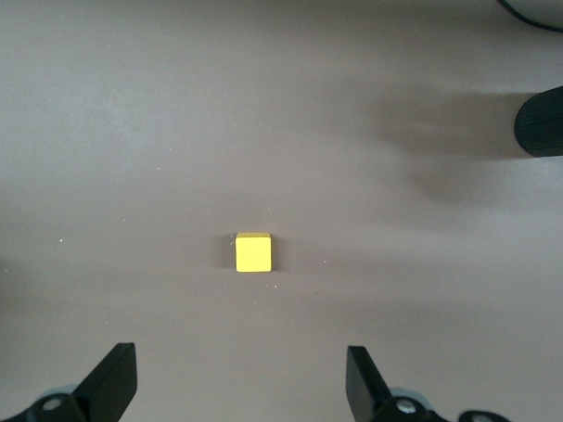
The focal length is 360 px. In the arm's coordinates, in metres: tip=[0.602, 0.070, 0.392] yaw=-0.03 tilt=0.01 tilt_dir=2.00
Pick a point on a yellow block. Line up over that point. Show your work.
Yellow block: pixel (252, 246)
Where the gripper would land: (260, 240)
Offset right in the picture ≈ -0.011 m
Offset up in the picture ≈ -0.008 m
Picture right, in the arm's axes = (cos(yaw), sin(yaw)) = (cos(-0.03), sin(-0.03)) = (1.000, -0.030)
Picture up, in the arm's axes = (-sin(yaw), cos(yaw)) = (0.030, 1.000)
Move = offset right × picture right + offset up × picture up = -0.011 × (1.000, -0.030) + (-0.008) × (0.030, 1.000) = (-0.011, -0.008) m
Goal = tip + move = (0.602, 0.070) + (-0.011, -0.008) = (0.591, 0.062) m
Distance to move = √((-0.011)² + (-0.008)²) = 0.014 m
Lined up to begin with (within 0.02 m)? 0.014 < 0.02, so yes
